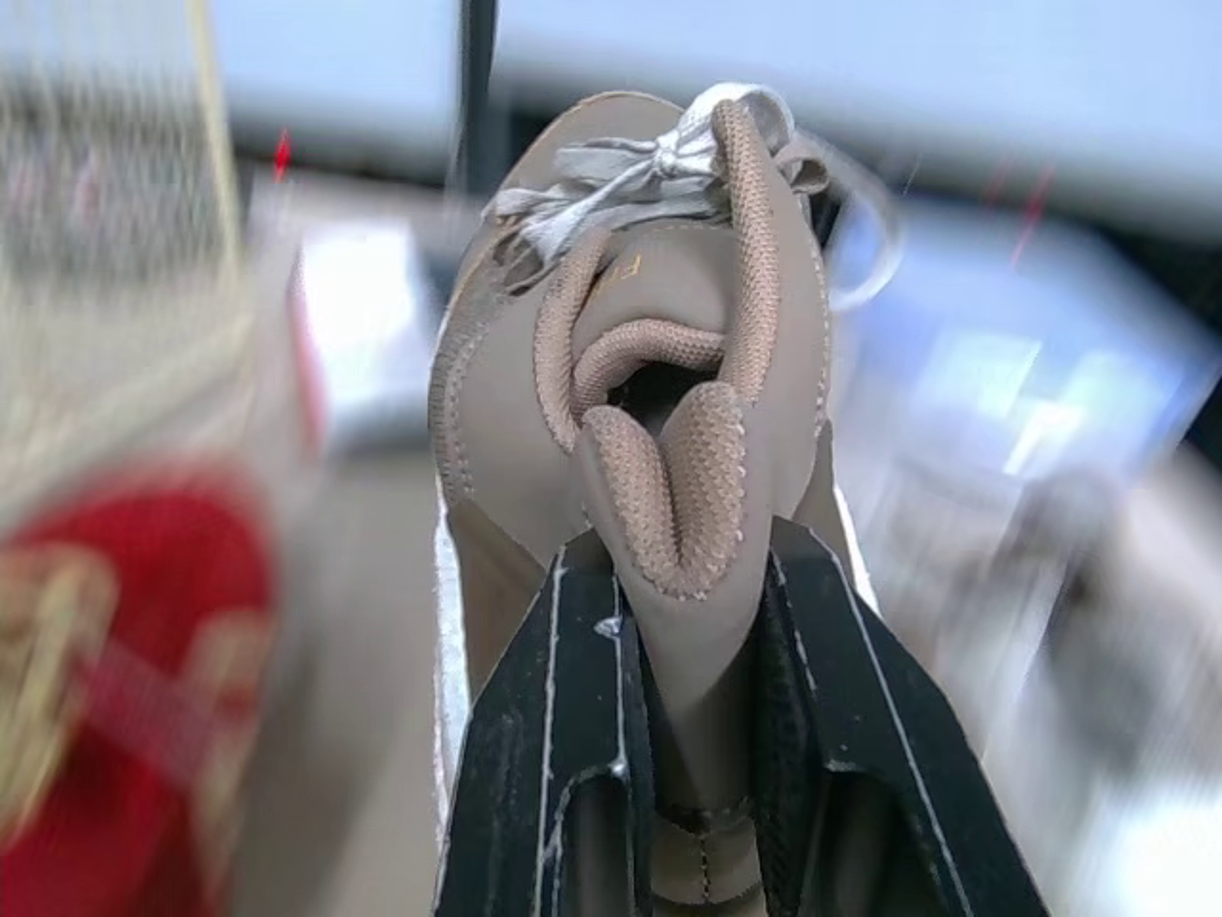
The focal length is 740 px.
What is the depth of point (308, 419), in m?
0.32
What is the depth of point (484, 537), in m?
0.11
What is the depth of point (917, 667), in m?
0.06
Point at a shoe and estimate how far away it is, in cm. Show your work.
Location: (680, 230)
Opposite edges: (437, 461), (838, 510)
Size in pixels = √((838 - 437)² + (510 - 461)²) = 404 px
Physical size ≈ 6.0 cm
Distance from the camera = focal length · physical size / size in pixels = 740 · 6.0 / 404 = 11.0 cm
